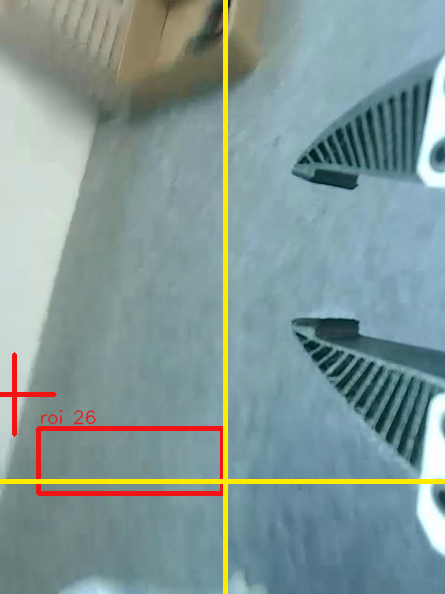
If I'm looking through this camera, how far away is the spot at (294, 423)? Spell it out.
Twelve inches
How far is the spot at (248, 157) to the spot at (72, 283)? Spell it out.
Ten inches
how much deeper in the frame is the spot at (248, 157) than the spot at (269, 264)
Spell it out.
Two inches
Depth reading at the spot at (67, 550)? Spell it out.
Fifteen inches
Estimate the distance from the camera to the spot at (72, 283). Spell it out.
Nineteen inches
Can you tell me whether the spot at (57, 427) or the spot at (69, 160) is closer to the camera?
The spot at (57, 427)
